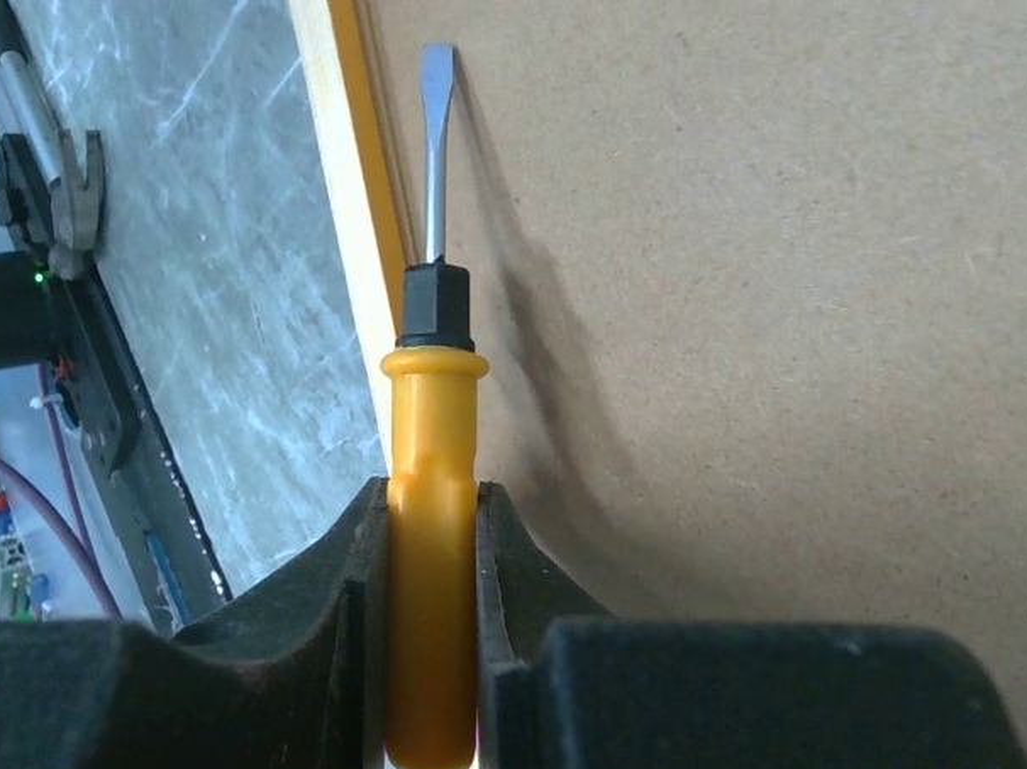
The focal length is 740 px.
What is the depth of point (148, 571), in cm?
40.5
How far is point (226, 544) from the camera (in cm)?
32.1
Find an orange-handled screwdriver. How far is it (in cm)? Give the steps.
Location: (436, 368)
Opposite edges: (392, 414), (475, 414)
Size in pixels = 475 - 392 = 83 px
Real size: about 1.4 cm
Depth = focal length * real size / size in pixels = 740 * 1.4 / 83 = 12.5 cm
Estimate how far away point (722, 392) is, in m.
0.120
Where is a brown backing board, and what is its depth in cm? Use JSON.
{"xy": [810, 210], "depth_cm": 10.4}
